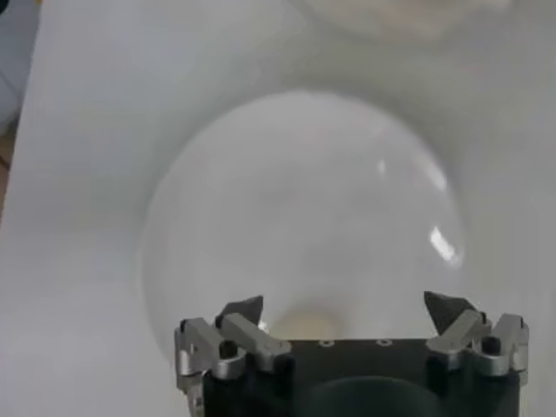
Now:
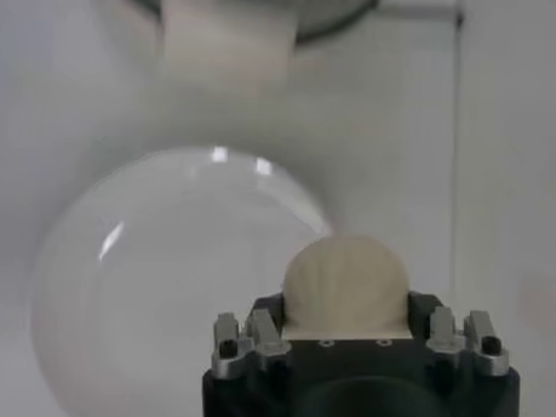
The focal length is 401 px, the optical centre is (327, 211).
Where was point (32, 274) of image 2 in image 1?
[144, 199]
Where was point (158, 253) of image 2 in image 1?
[273, 200]
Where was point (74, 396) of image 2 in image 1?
[170, 337]
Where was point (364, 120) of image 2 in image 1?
[500, 95]
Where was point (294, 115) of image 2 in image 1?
[431, 77]
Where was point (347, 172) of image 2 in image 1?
[474, 148]
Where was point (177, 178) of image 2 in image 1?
[306, 122]
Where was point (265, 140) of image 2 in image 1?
[398, 98]
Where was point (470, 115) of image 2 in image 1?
out of view
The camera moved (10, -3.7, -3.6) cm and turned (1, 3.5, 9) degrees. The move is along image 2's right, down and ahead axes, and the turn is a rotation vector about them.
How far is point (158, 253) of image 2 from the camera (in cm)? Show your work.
Match in image 1: (273, 200)
Lens distortion: small
Corrected for the turn = (273, 200) rotated by (-1, -3.5, -9) degrees = (247, 217)
Disparity in x = 247 - 158 = 89 px
Pixels from centre = 247 - 327 = -80 px
Depth = (focal length × move right - pixels from centre × move ahead) / disparity = (401 × 10 - (-80) × (-3.6)) / 89 = (4010 - 288) / 89 = 3722 / 89 = 41.8 cm
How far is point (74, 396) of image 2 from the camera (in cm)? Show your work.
Match in image 1: (170, 337)
Lens distortion: small
Corrected for the turn = (170, 337) rotated by (-1, -3.5, -9) degrees = (163, 374)
Disparity in x = 163 - 74 = 89 px
Pixels from centre = 163 - 327 = -164 px
Depth = (focal length × move right - pixels from centre × move ahead) / disparity = (401 × 10 - (-164) × (-3.6)) / 89 = (4010 - 590.4) / 89 = 3419.6 / 89 = 38.4 cm
